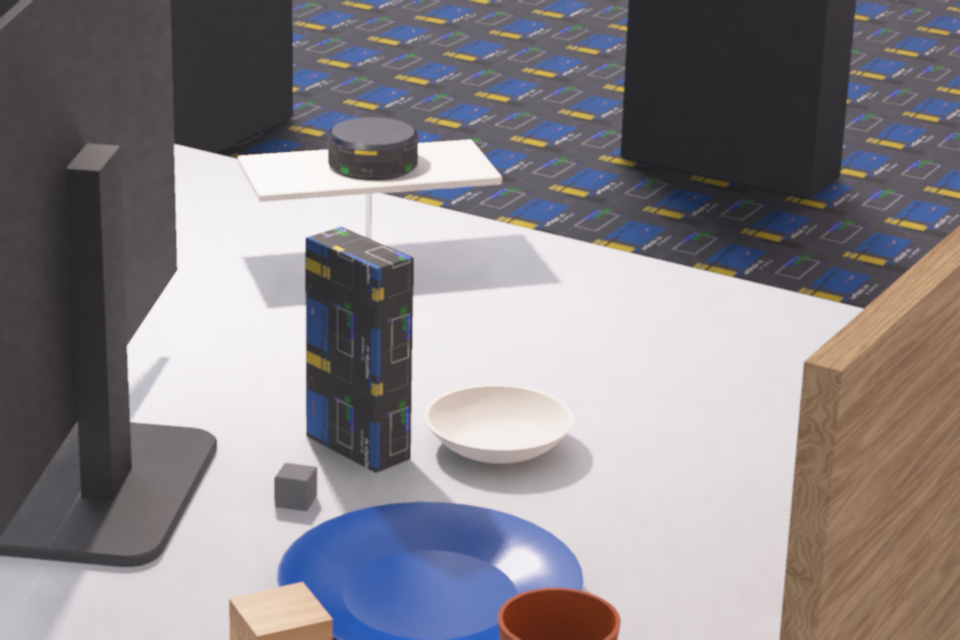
- the cube at [295, 486] width (real) (metres): 0.03
- the plate at [425, 569] depth (metres): 1.78
- longest extent of the box at [359, 347] (metres): 0.19
- depth reading for the bowl at [498, 422] (metres): 2.00
- 3D dist the cube at [295, 486] to the box at [359, 347] (metres): 0.12
